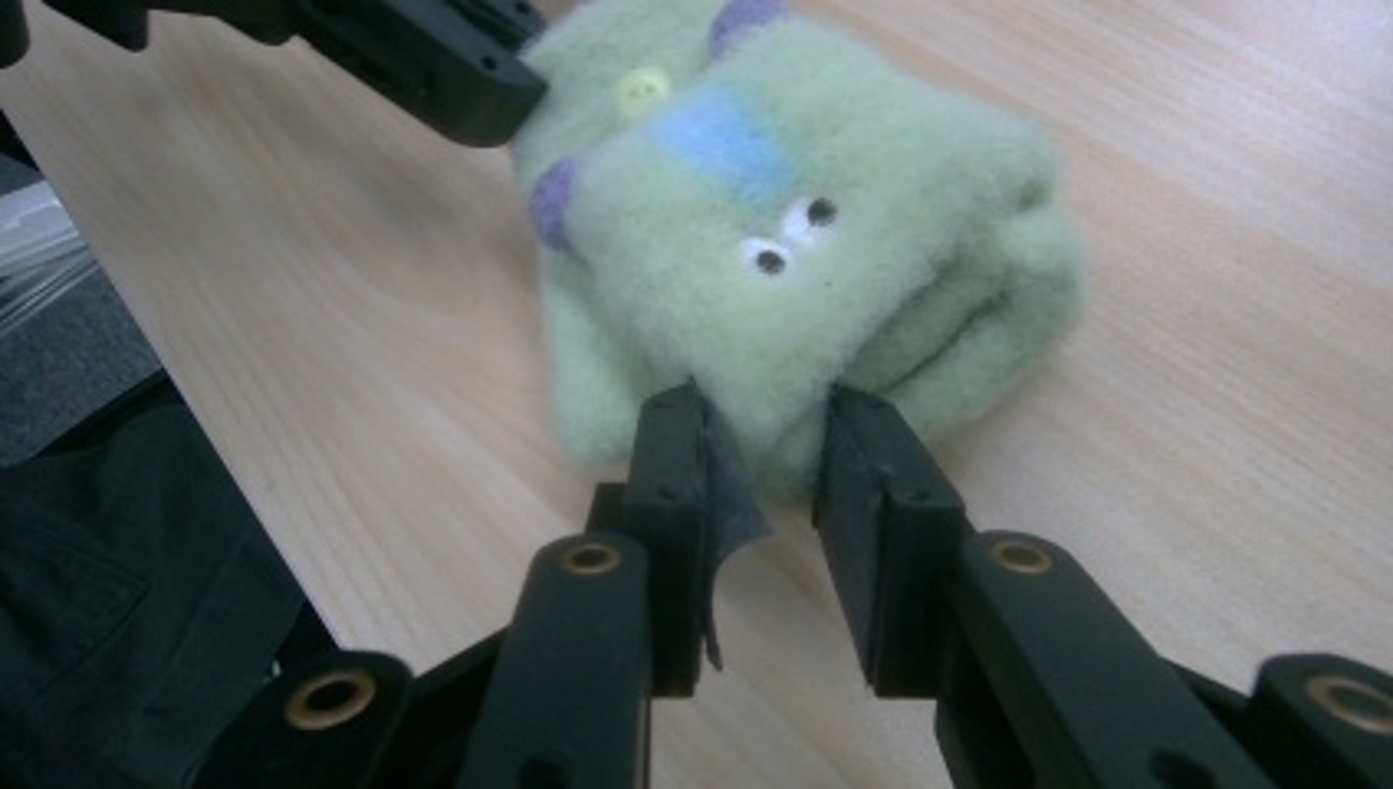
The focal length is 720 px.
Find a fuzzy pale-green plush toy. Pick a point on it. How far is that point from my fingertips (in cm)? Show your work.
Where the fingertips would meet: pixel (751, 436), depth ≈ 11.2 cm
Fuzzy pale-green plush toy: pixel (806, 235), depth ≈ 11.2 cm
Ahead = object depth − fingertip depth = 11.2 − 11.2 = 0.0 cm
Right of the fingertips ≈ 0.9 cm
Down from the fingertips ≈ -3.1 cm
Total distance = √(ahead² + right² + down²) = √(0.0² + 0.9² + (-3.1)²) = 3.2 cm
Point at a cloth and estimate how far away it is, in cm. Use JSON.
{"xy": [152, 599], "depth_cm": 25.1}
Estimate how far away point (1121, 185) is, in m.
0.156
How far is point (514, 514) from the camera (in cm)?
14.3
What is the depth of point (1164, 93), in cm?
16.6
